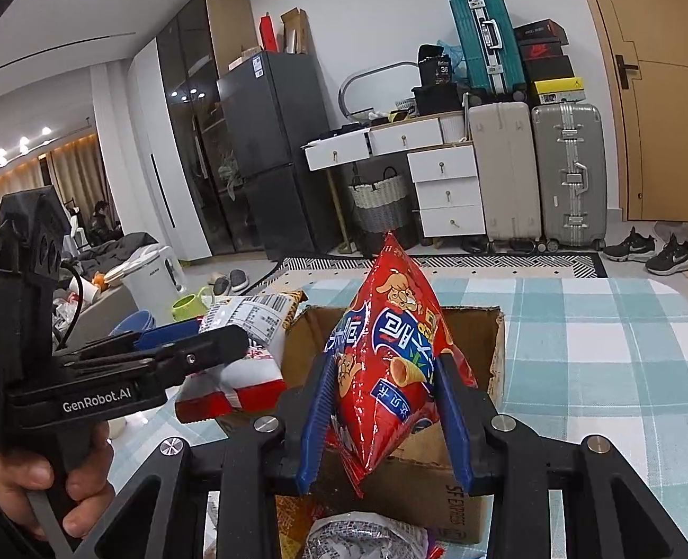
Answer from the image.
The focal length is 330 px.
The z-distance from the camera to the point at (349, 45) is 193.3cm.
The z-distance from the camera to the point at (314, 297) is 66.5cm.
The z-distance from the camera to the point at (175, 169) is 293.5cm.
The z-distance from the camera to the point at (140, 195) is 318.3cm.
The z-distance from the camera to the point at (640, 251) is 114.0cm.
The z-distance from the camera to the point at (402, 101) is 186.9cm.
